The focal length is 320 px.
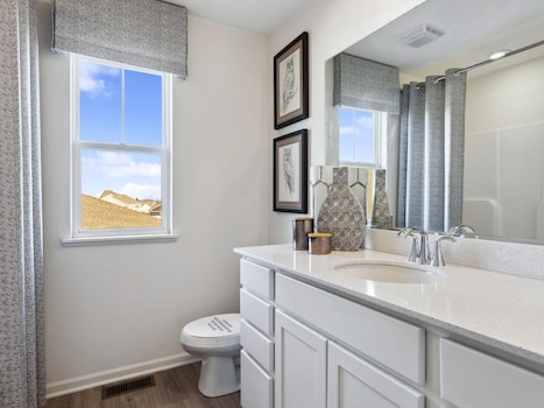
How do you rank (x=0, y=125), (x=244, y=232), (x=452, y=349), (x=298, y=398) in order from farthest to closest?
(x=244, y=232) > (x=0, y=125) > (x=298, y=398) > (x=452, y=349)

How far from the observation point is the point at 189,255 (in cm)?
239

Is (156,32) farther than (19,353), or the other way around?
(156,32)

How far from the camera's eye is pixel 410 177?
1500 mm

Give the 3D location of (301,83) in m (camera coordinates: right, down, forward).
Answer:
(0.20, -0.80, 2.13)

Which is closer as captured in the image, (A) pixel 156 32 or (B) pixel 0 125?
(B) pixel 0 125

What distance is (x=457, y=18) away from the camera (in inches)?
50.0

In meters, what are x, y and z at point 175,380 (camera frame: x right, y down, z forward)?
(-0.61, 1.13, 2.17)

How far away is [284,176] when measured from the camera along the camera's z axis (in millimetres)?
2385

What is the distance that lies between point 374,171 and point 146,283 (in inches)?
65.4

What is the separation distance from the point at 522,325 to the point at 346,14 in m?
1.74

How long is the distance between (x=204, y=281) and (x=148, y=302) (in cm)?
39

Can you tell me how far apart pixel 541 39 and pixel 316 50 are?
1.27m

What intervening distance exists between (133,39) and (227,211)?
1.30 metres

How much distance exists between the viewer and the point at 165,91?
2347 millimetres

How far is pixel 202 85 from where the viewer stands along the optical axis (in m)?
2.40

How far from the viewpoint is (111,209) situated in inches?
88.4

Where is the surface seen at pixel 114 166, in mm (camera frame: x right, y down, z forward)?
(-1044, -257, 2246)

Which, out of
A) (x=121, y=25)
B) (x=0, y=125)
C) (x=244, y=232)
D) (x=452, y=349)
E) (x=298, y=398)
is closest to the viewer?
(x=452, y=349)

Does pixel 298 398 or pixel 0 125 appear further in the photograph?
pixel 0 125

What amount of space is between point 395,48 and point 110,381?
101 inches

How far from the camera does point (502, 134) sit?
1.12m

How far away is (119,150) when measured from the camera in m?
2.25
